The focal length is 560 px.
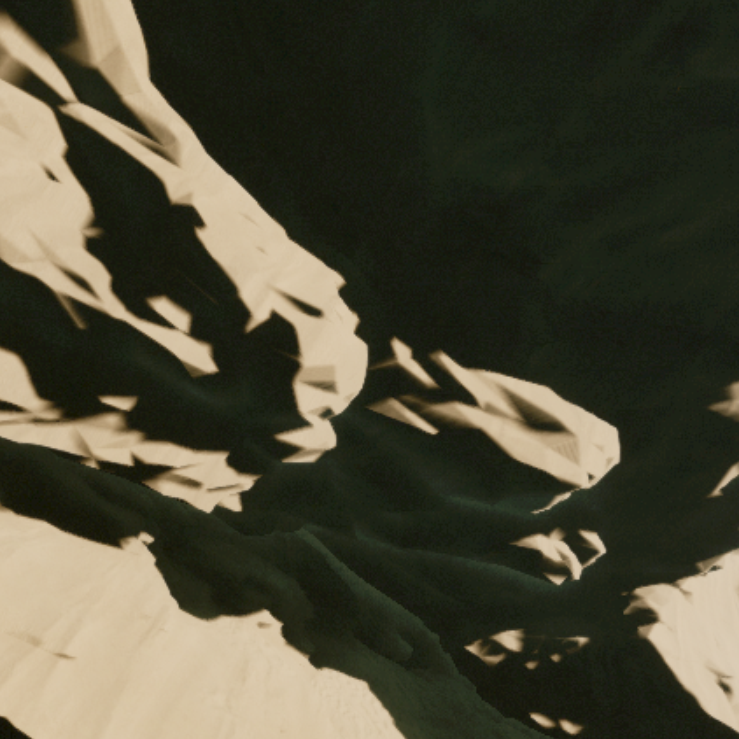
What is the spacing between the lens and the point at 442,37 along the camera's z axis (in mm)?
15224

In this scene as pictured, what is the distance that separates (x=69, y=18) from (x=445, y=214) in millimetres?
10656

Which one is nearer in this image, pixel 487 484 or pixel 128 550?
pixel 128 550

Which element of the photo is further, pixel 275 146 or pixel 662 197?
pixel 662 197

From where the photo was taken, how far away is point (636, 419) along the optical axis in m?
17.1

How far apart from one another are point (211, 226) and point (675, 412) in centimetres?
1440

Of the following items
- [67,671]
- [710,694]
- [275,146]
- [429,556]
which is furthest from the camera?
[429,556]

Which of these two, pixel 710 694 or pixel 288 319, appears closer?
pixel 288 319

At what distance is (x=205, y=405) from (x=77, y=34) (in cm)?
715

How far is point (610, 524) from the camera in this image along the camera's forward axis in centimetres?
1947

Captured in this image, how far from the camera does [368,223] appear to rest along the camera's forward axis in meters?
16.8

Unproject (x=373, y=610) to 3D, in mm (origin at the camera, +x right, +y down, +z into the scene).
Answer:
(360, 20928, 46636)

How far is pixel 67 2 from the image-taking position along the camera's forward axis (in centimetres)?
891

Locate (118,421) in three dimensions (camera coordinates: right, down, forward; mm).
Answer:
(-5115, 1090, 11225)

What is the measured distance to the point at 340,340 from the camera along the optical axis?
12173mm

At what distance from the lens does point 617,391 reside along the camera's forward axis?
1709cm

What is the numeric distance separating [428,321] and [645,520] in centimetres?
1061

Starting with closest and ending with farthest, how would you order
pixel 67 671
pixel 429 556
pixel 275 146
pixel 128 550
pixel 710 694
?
pixel 67 671 < pixel 128 550 < pixel 275 146 < pixel 710 694 < pixel 429 556

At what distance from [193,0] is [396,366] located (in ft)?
28.7

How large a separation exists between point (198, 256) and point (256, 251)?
1732mm

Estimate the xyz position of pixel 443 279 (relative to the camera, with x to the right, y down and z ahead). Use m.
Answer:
(2.08, -2.46, 16.16)

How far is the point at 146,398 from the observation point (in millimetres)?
11453

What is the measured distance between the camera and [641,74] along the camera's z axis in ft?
48.3
